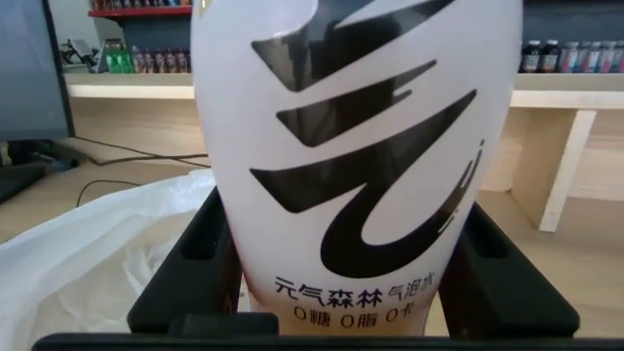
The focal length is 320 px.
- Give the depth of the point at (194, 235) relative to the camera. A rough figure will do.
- About 9 cm.
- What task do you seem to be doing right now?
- Handling a drink, perhaps bagging it
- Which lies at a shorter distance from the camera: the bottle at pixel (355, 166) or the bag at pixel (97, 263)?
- The bottle.
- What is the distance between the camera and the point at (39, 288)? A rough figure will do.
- About 29 cm.
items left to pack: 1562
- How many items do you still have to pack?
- 1562 items
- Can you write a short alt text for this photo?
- A close-up of a drink container with Chinese lettering between dark gripper fingers, with a wooden counter behind it.
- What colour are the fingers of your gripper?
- The gripper fingers are black.
